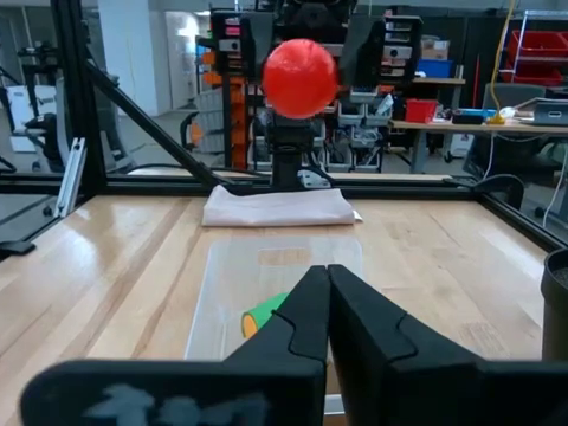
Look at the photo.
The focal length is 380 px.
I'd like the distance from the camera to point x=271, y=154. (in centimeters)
69.7 cm

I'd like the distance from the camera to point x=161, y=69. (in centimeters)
466.8 cm

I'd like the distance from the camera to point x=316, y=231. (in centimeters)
57.1 cm

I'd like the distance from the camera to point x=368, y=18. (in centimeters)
30.1 cm

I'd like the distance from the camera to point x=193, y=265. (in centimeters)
47.2 cm

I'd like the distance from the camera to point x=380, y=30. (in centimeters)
30.3 cm

